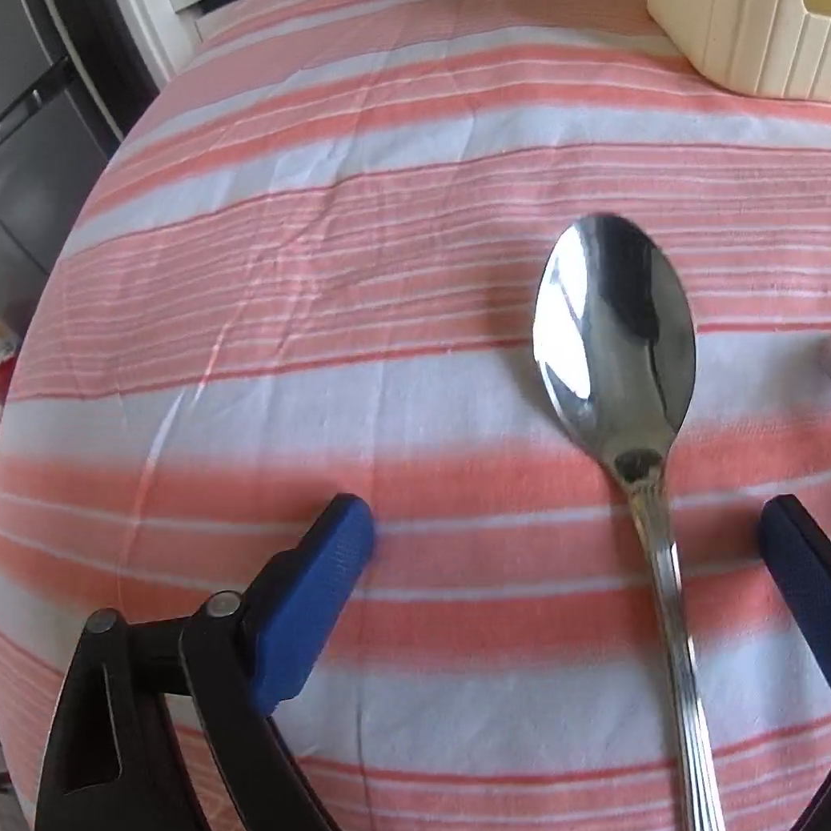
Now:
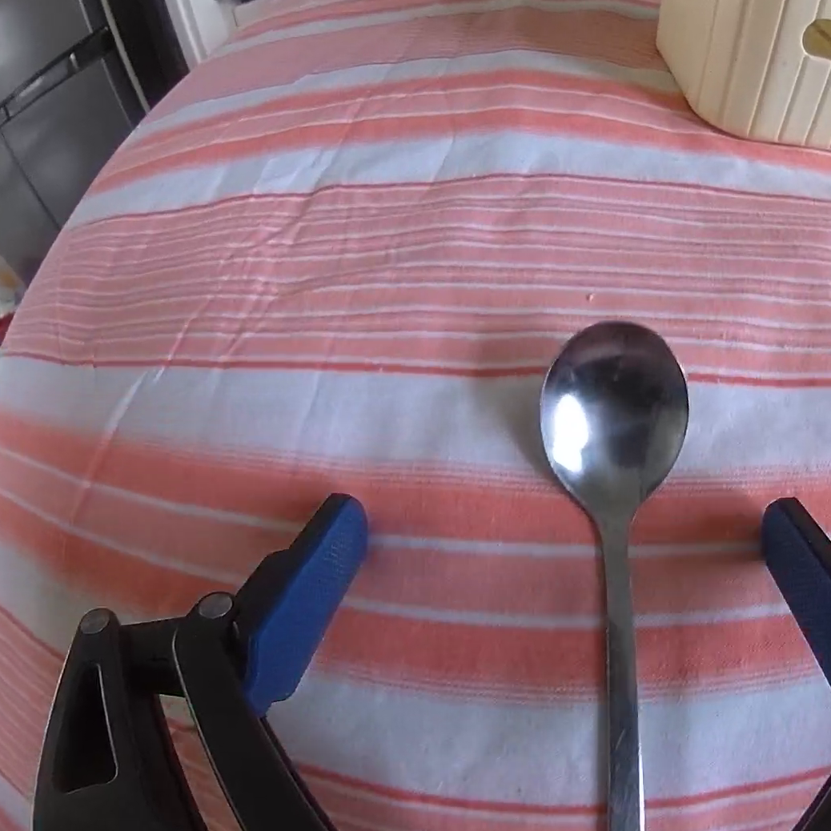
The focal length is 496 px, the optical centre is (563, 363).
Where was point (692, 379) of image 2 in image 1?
[754, 329]
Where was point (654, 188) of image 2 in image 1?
[681, 150]
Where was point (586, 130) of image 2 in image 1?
[603, 99]
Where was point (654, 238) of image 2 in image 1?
[692, 199]
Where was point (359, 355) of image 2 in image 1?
[424, 340]
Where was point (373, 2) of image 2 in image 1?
out of view
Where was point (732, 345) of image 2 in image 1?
[783, 294]
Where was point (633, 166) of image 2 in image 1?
[657, 130]
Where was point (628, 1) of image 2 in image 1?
out of view
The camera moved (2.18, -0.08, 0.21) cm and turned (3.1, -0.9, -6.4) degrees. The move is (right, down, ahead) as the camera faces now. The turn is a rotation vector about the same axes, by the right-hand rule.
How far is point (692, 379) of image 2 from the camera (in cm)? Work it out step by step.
Match in image 1: (754, 329)
Lens distortion: too large to triangulate
Depth by eye ≈ 13.1 cm
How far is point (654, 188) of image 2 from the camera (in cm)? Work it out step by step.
Match in image 1: (681, 150)
Lens distortion: too large to triangulate
Depth by eye ≈ 17.0 cm
